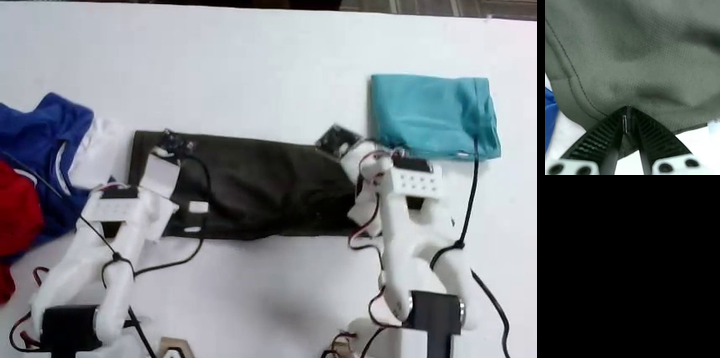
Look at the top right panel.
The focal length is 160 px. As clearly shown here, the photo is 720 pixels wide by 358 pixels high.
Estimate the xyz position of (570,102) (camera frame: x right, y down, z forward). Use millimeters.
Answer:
(-43, 11, 118)

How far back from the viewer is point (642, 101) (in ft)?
0.39

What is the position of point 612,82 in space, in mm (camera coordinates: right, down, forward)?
(-14, -4, 114)

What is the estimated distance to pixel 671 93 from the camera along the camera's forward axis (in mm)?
114

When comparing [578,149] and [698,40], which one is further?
[698,40]

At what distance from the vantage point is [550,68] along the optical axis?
0.12 m

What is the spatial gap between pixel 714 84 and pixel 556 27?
11.7cm

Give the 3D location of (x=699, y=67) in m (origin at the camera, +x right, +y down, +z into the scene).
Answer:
(0.047, -0.014, 0.114)

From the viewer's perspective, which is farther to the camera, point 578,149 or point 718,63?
point 718,63

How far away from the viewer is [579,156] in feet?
0.26

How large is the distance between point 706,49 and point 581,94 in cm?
9.2

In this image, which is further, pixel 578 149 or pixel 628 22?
pixel 628 22

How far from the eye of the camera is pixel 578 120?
0.12m

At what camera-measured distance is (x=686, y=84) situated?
0.11 m

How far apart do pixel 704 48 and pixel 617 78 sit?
0.209 feet

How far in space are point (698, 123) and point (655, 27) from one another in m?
0.07

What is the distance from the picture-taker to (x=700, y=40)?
0.359 ft

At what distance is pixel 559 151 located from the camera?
13.8cm

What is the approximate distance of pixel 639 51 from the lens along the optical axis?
114mm

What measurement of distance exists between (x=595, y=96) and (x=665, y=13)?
0.232 ft

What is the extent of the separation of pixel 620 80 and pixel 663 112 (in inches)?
1.52
